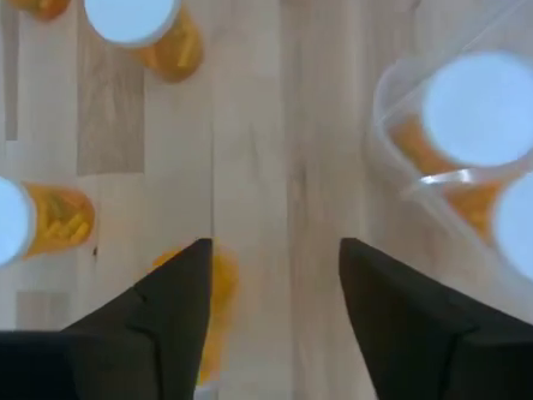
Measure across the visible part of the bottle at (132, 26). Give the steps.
True span ≈ 4.1 cm
Edges: (103, 38), (185, 6)
Span in the image = √((185 − 103)² + (38 − 6)²) = 88 px
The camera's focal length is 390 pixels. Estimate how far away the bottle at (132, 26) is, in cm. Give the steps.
Depth = focal length × true span / span in the image = 390 × 4.1 / 88 = 18.2 cm
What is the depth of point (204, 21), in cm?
24.3
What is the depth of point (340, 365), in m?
0.218
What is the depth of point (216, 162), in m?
0.237
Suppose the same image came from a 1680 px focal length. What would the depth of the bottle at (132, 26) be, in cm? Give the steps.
Depth = focal length × true span / span in the image = 1680 × 4.1 / 88 = 78.3 cm
